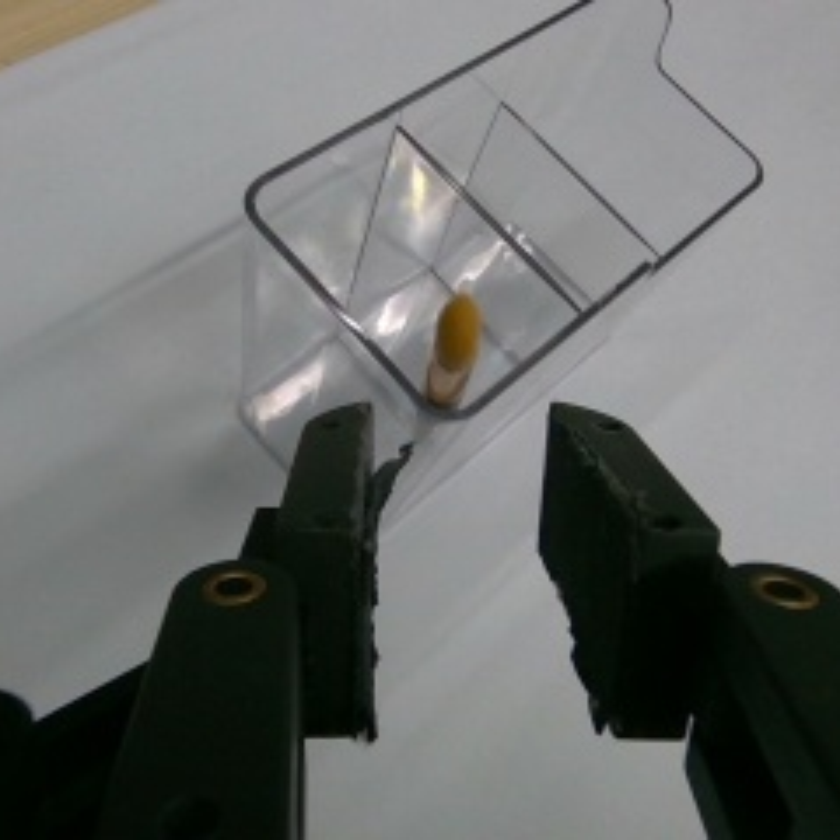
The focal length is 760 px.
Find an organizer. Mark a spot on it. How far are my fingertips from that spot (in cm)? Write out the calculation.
Where the fingertips would meet: at (464, 463), depth ≈ 11.2 cm
Organizer: at (516, 190), depth ≈ 20.8 cm
Ahead = object depth - fingertip depth = 20.8 - 11.2 = 9.6 cm
Right of the fingertips ≈ 2.3 cm
Down from the fingertips ≈ -6.9 cm
Straight-line distance = sqrt(ahead^2 + right^2 + down^2) = sqrt(9.6^2 + 2.3^2 + (-6.9)^2) = 12.0 cm
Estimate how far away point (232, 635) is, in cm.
6.3
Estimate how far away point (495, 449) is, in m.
0.246
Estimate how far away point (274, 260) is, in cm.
14.4
